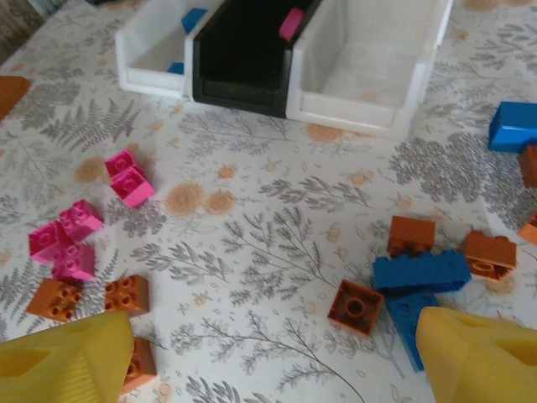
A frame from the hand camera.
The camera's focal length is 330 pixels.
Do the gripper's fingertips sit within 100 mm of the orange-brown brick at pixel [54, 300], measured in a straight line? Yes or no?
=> no
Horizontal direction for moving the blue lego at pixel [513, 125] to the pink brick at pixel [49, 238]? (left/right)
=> left
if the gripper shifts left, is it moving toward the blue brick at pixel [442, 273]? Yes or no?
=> no
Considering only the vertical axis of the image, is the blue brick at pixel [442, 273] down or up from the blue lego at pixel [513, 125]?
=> down
